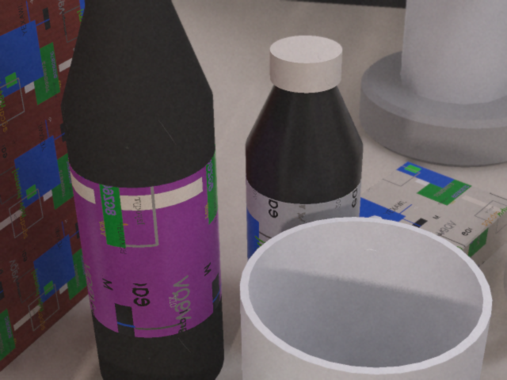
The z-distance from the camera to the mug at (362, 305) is 36.1 cm.
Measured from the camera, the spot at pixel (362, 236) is 34.2 cm away.
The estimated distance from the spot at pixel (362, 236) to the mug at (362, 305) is 3.6 cm.
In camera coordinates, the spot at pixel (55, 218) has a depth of 40.4 cm.
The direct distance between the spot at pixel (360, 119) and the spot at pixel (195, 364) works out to 28.0 cm.
